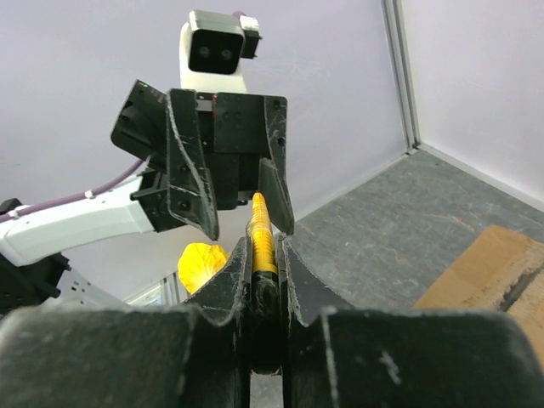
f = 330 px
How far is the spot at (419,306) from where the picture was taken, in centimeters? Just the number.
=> 40.4
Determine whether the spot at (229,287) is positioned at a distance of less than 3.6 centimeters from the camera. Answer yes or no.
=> no
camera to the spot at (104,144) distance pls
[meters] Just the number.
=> 0.688
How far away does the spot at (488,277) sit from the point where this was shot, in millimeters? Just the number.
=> 396
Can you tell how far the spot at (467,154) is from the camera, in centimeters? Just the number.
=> 78.3
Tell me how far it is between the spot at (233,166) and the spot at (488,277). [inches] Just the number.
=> 13.2
